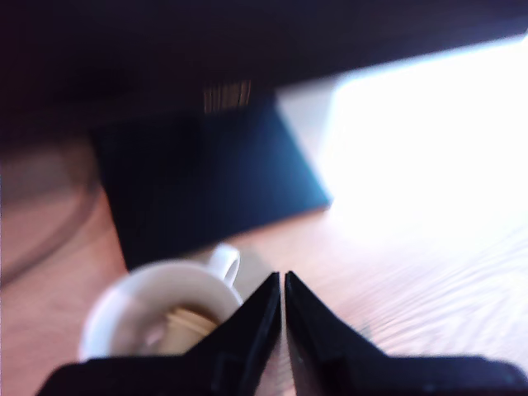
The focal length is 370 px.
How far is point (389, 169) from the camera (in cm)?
38.5
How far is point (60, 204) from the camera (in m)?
0.33
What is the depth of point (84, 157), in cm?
35.6
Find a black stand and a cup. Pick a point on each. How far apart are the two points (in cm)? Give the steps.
Black stand: at (191, 181), depth ≈ 34.5 cm
Cup: at (125, 323), depth ≈ 22.5 cm
Gap across the image ≈ 9.2 cm
Depth gap = 34.5 − 22.5 = 12.0 cm
Distance = √(gap across the image² + depth gap²) = √(9.2² + 12.0²) = 15.1 cm
